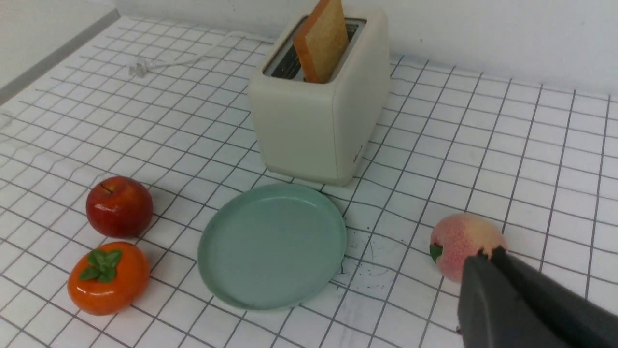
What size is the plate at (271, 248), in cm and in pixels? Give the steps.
Real span: about 18.8 cm
Opposite edges: (197, 261), (346, 233)
Span in the image = sqrt((346 - 197)^2 + (261 - 233)^2) = 152 px
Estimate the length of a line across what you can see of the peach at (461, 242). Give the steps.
Real span: about 7.4 cm
Opposite edges: (435, 262), (491, 222)
Span in the image = sqrt((491 - 435)^2 + (262 - 222)^2) = 69 px
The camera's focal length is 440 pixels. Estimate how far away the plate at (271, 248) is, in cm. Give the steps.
Distance = focal length * real span / span in the image = 440 * 18.8 / 152 = 54.4 cm
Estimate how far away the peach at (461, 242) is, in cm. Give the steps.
Distance = focal length * real span / span in the image = 440 * 7.4 / 69 = 47.2 cm
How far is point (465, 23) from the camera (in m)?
0.711
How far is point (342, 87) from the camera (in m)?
0.503
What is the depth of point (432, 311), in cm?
48.3
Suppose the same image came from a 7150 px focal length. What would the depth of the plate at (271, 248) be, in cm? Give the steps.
Distance = focal length * real span / span in the image = 7150 * 18.8 / 152 = 884.3 cm
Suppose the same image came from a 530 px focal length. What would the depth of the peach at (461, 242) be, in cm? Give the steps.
Distance = focal length * real span / span in the image = 530 * 7.4 / 69 = 56.8 cm
